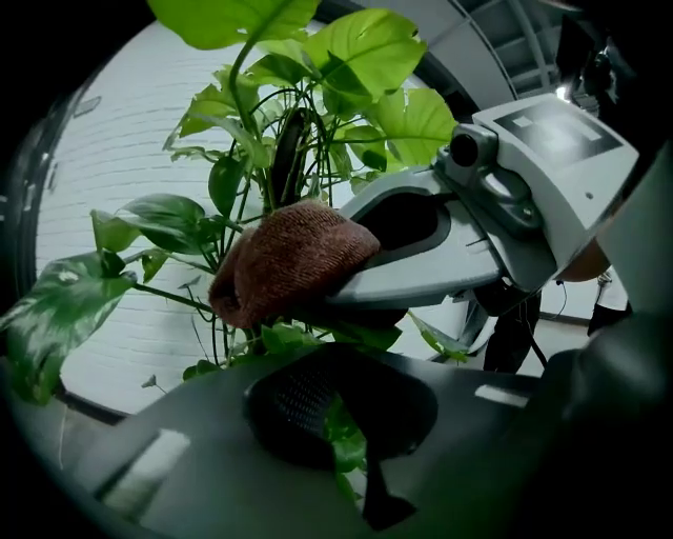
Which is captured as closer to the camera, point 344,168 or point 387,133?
point 387,133

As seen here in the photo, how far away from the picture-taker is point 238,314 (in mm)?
62

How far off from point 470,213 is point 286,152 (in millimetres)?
353

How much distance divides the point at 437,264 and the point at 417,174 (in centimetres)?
8.0

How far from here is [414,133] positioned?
0.643 ft

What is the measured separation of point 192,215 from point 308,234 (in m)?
0.158

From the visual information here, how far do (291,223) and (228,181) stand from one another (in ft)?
0.567

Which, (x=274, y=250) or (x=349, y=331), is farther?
(x=349, y=331)

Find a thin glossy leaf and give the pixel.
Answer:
(346,446)

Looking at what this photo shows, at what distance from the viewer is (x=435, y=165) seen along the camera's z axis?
10.6cm

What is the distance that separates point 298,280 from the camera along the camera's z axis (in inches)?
2.77

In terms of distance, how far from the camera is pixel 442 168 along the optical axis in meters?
0.102

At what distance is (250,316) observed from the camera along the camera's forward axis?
0.061 meters

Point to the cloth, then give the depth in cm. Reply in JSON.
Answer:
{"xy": [289, 259], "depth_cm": 6.9}

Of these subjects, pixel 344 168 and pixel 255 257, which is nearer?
pixel 255 257

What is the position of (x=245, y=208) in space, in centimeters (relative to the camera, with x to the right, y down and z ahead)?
(-35.9, -22.6, 54.7)

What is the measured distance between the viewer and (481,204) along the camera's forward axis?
8.1 centimetres

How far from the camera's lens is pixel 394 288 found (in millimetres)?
87

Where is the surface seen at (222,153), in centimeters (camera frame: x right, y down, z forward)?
(-28.6, -28.2, 29.0)
